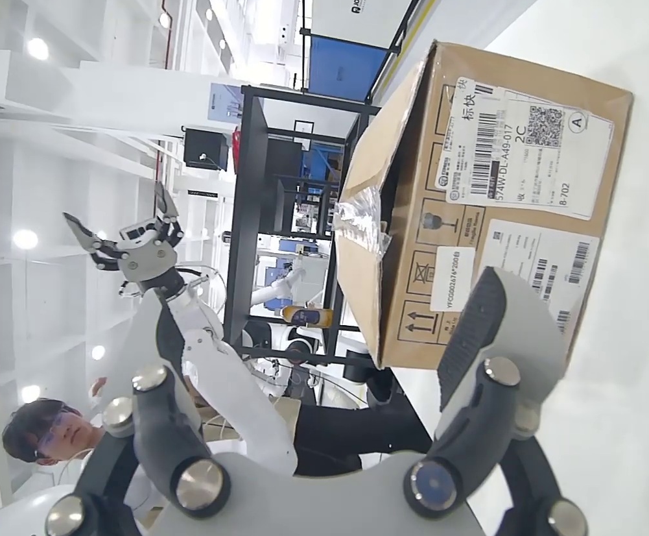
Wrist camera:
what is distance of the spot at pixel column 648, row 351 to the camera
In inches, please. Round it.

8 in.

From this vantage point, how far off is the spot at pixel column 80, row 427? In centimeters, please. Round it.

98 cm.

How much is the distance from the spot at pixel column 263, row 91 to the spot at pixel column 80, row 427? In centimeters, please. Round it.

115 cm.

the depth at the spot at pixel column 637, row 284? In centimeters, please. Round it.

20 cm.

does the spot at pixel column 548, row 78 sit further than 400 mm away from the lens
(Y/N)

N.

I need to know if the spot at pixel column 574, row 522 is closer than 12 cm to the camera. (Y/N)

Y.

